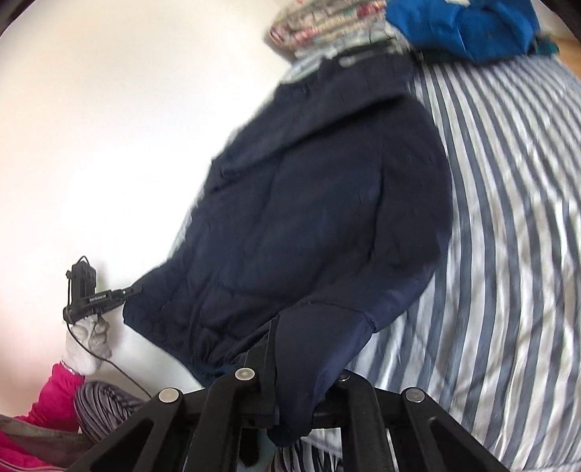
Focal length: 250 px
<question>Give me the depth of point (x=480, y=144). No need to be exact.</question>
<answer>roughly 0.19 meters</answer>
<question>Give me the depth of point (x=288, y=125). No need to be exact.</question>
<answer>roughly 0.46 meters</answer>
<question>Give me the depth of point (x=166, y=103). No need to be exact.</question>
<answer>roughly 0.66 meters</answer>
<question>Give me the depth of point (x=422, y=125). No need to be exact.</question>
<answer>roughly 0.24 meters</answer>
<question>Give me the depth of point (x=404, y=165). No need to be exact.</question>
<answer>roughly 0.23 meters</answer>
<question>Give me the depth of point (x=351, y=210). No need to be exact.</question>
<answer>roughly 0.24 meters</answer>
